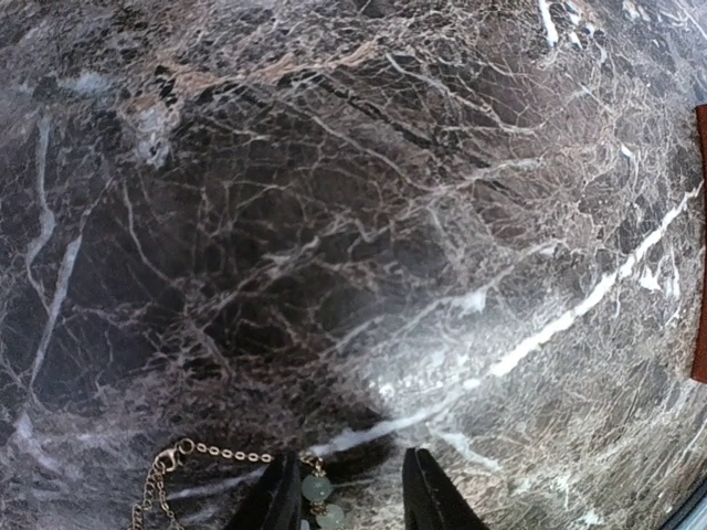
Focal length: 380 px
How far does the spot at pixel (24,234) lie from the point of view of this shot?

~2.9 inches

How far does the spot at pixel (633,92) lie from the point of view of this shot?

~4.6 inches

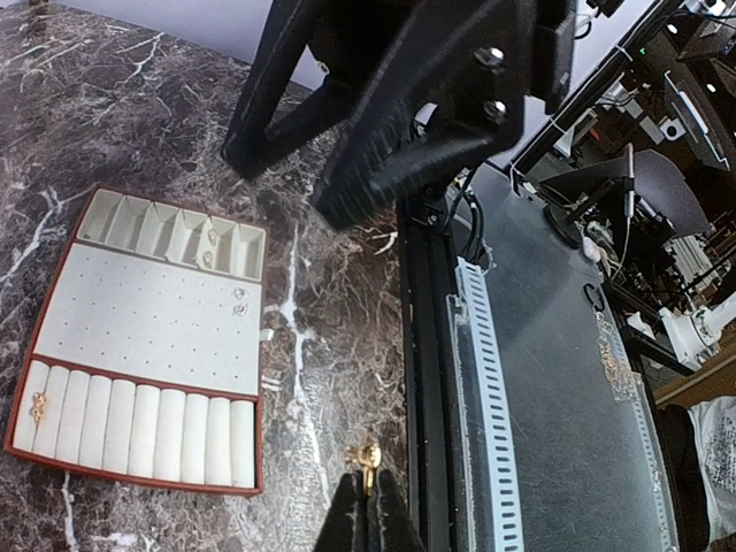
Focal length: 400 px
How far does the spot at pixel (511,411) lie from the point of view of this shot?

~14.6 inches

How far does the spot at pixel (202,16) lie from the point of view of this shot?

~19.8 inches

